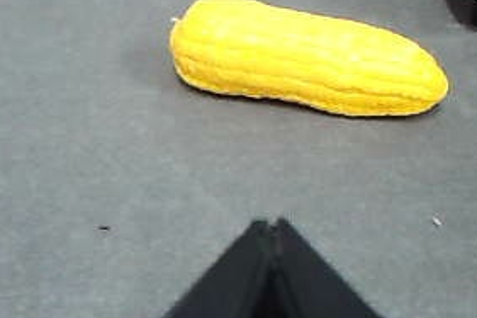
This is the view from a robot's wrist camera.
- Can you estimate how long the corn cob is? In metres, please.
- The overall length of the corn cob works out to 0.137 m.
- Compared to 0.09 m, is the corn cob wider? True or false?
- False.
